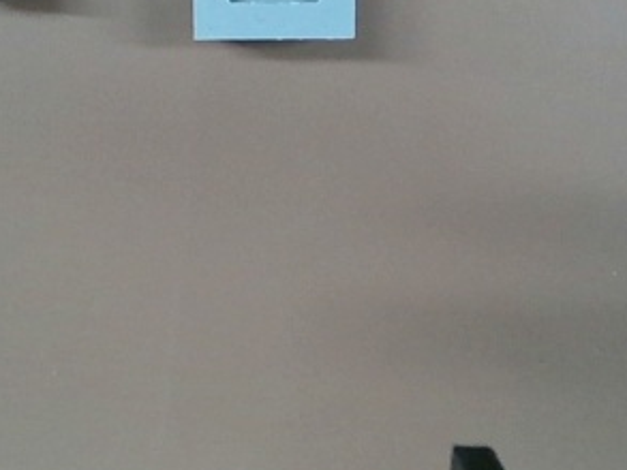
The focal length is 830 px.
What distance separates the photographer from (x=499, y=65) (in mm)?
538

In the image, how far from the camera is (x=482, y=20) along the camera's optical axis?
52.9 cm

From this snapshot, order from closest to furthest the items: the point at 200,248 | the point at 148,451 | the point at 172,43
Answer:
the point at 172,43
the point at 200,248
the point at 148,451

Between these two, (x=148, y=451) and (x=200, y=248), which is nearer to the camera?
(x=200, y=248)

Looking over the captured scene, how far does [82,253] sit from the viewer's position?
1.839 ft

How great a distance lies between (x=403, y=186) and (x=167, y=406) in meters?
0.227

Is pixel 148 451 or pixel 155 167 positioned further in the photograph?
pixel 148 451

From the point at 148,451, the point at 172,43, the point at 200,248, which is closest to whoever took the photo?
the point at 172,43

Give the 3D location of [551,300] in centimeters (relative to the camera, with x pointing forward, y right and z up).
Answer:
(57.8, 16.2, -4.4)

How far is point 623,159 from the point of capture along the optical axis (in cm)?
55.6

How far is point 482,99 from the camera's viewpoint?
54.3 centimetres

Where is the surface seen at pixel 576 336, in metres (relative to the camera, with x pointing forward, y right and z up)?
(0.586, 0.181, -0.069)

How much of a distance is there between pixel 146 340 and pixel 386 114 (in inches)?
8.94

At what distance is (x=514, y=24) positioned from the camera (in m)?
0.531

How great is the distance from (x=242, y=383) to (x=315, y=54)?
234mm

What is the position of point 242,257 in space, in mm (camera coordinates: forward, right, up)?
(564, -49, -15)

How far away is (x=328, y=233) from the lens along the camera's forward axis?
56.2cm

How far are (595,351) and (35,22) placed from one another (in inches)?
17.35

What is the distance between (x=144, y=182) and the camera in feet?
1.802

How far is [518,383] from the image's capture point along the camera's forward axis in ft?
1.947

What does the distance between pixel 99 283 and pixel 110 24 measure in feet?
0.579

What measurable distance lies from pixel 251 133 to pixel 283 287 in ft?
0.356

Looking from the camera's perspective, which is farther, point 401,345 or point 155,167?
point 401,345
